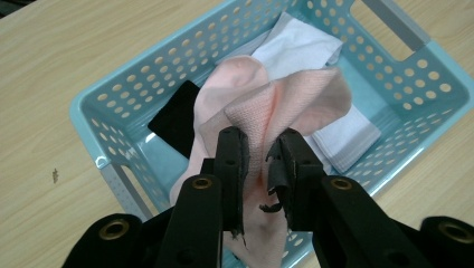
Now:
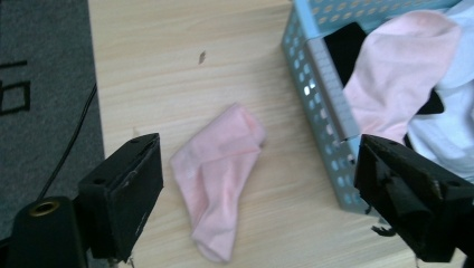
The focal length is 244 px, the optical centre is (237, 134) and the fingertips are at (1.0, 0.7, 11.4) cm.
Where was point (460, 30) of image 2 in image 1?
[265, 72]
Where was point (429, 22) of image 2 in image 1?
[244, 64]
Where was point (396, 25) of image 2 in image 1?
[220, 74]
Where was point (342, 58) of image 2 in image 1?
[181, 127]
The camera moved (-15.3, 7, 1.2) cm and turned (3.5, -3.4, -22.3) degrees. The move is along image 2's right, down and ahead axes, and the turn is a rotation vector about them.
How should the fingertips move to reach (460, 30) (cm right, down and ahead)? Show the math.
Same point in image 1: (265, 72)
Lens distortion: small
Without the rotation = (265, 72) rotated by (-3.5, 3.4, 22.3) degrees = (298, 105)
Parallax in x = 298 - 460 = -162 px
Pixels from centre = 298 - 237 = 61 px
Depth = (focal length · move right - pixels from centre · move ahead) / parallax = (244 · (-15.3) - 61 · 1.2) / (-162) = (-3733.2 - 73.2) / (-162) = -3806.4 / (-162) = 23.5 cm
Right of the camera ≈ 21.7 cm
Down from the camera ≈ -10.1 cm
Offset = (right, down, depth) - fingertips = (21.7, -10.1, 23.5) - (1.0, 0.7, 11.4) = (20.7, -10.8, 12.1) cm
Is that point where the fingertips would close? no
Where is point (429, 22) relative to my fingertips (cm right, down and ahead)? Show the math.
Same point in image 1: (244, 64)
Lens distortion: small
Without the rotation = (244, 64) rotated by (-3.5, 3.4, 22.3) degrees = (281, 90)
Parallax in x = 281 - 429 = -148 px
Pixels from centre = 281 - 237 = 44 px
Depth = (focal length · move right - pixels from centre · move ahead) / parallax = (244 · (-15.3) - 44 · 1.2) / (-148) = (-3733.2 - 52.8) / (-148) = -3786 / (-148) = 25.6 cm
Right of the camera ≈ 20.5 cm
Down from the camera ≈ -11.8 cm
Offset = (right, down, depth) - fingertips = (20.5, -11.8, 25.6) - (1.0, 0.7, 11.4) = (19.5, -12.5, 14.2) cm
Is that point where the fingertips would close? no
